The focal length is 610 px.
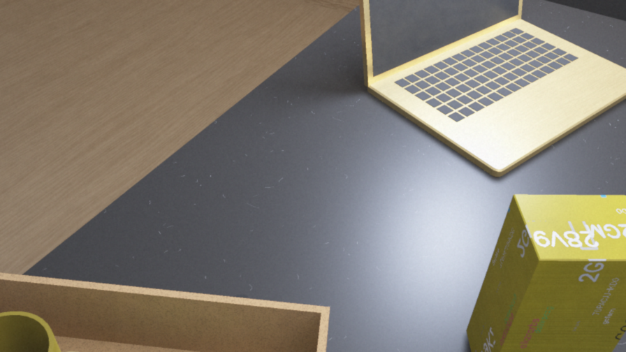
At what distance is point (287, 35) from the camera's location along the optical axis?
2769 millimetres

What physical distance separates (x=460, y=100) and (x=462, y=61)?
4.01 inches

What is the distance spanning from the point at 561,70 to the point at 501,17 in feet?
0.45

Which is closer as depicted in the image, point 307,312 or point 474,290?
point 307,312

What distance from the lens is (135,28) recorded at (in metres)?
2.78

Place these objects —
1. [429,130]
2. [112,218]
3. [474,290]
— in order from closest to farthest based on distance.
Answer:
[474,290], [112,218], [429,130]

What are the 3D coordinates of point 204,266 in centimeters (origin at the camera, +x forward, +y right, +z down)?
(57.9, -10.4, 8.7)

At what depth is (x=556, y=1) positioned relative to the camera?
7.539 feet

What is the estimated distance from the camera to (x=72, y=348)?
1.658 ft

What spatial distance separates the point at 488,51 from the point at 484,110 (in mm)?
152

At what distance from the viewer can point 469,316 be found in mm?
547

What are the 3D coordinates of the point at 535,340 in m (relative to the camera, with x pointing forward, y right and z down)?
(0.439, 0.161, 0.119)

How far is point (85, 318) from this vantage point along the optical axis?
49.1 centimetres

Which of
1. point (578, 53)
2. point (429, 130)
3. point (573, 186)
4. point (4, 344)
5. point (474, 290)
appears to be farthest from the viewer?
point (578, 53)

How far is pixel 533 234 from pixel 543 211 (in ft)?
0.08

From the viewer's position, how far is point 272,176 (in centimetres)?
67.9

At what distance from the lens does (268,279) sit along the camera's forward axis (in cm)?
57.0

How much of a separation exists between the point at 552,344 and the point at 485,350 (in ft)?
0.18

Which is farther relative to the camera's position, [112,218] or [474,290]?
[112,218]

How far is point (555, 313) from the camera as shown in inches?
16.42

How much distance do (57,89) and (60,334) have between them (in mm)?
2092

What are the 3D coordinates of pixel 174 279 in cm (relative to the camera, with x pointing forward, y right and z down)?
(56.7, -13.0, 9.6)

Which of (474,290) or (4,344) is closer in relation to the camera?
(4,344)
